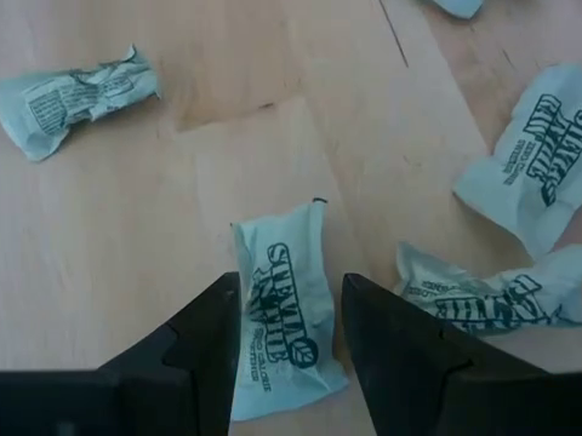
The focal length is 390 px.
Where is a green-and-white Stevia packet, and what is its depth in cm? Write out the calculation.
Position in the image: (285, 308)
Edge pixels: (267, 215), (290, 409)
Apparent size = √((290 − 267)² + (409 − 215)²) = 195 px
True size ≈ 5.1 cm
Distance from the camera = focal length × true size ÷ apparent size = 390 × 5.1 ÷ 195 = 10.2 cm
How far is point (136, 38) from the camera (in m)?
0.139
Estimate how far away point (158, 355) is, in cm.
6.2
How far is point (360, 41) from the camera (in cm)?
12.9
